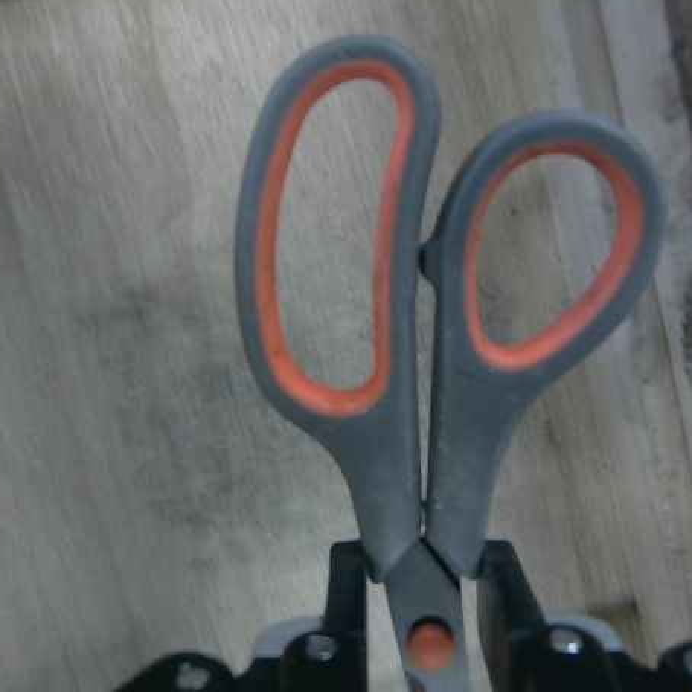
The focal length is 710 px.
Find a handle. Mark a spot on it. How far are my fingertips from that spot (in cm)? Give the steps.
Where the fingertips would meet: pixel (421, 583), depth ≈ 16.0 cm
Handle: pixel (363, 424), depth ≈ 14.0 cm
Forward = object depth − fingertip depth = 14.0 − 16.0 = -2.0 cm
Right of the fingertips ≈ -1.3 cm
Down from the fingertips ≈ -3.9 cm
Distance = √(forward² + right² + down²) = √((-2.0)² + (-1.3)² + (-3.9)²) = 4.6 cm
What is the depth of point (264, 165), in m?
0.131
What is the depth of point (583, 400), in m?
0.228
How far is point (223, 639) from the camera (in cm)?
22.7
